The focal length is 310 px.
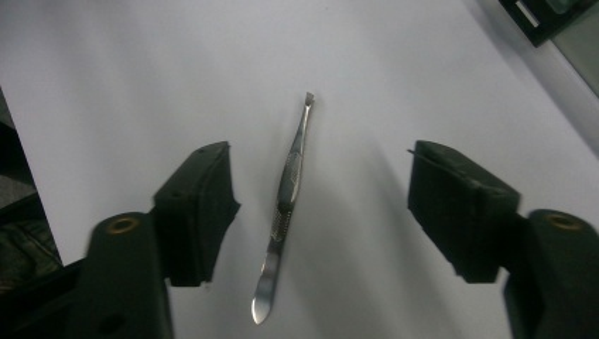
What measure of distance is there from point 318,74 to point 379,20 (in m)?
0.04

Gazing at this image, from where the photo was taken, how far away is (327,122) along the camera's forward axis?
0.410 ft

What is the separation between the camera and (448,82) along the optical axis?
0.406 ft

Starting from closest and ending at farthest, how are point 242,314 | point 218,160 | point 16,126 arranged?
point 218,160 → point 242,314 → point 16,126

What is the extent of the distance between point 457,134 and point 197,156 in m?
0.10

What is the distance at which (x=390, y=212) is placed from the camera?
11.6cm

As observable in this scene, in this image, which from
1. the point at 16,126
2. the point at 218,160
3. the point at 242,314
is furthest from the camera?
the point at 16,126

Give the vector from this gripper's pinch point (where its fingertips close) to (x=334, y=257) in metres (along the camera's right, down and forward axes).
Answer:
(0.004, 0.027, 0.003)

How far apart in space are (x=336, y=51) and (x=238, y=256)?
9.3 cm

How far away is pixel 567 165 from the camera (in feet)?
0.37

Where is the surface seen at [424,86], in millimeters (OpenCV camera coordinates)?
(51, -33, 124)

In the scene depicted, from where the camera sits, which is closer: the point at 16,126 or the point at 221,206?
the point at 221,206

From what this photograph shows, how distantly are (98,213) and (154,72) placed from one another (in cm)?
6.5

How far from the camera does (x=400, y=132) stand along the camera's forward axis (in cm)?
12.2

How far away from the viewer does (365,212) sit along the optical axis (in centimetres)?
11.7

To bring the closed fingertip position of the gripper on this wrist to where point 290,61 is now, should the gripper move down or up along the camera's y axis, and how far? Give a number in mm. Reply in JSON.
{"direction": "up", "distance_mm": 53}

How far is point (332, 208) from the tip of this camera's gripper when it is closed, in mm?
11

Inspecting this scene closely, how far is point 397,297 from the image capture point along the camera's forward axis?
0.11m

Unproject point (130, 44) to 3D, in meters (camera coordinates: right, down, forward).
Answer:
(-0.077, -0.057, 0.139)

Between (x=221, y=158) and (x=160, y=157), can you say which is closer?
(x=221, y=158)

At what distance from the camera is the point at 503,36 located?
4.93 inches

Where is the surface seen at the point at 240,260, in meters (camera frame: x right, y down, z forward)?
(-0.022, 0.035, 0.118)

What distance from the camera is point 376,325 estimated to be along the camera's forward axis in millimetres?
110

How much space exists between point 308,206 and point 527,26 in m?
0.11

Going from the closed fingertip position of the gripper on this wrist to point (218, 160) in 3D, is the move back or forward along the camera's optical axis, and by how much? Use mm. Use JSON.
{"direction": "back", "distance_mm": 25}

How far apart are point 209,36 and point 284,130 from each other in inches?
2.22

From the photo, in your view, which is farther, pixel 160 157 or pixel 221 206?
pixel 160 157
